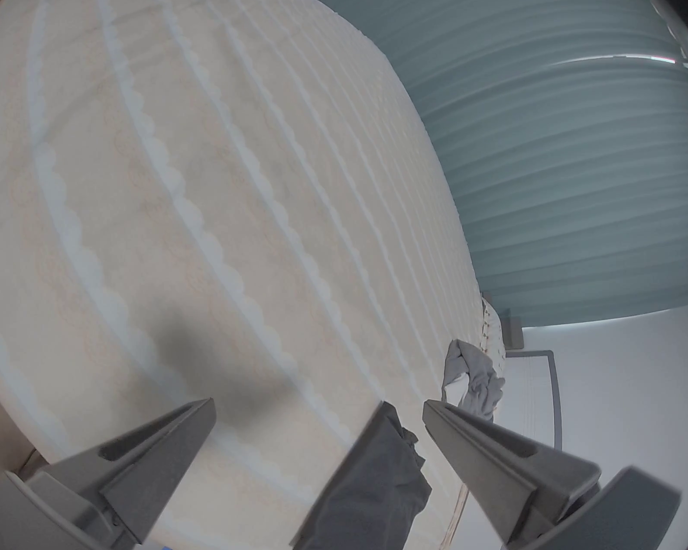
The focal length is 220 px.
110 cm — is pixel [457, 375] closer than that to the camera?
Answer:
yes
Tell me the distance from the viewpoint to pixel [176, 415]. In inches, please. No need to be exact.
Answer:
around 2 in
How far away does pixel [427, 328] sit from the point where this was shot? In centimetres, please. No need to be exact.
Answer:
around 45 cm
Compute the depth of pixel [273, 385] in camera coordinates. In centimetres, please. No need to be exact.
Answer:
around 16 cm
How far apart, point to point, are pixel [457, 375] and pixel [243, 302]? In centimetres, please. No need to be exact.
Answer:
around 56 cm
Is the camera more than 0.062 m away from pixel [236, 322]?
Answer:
yes
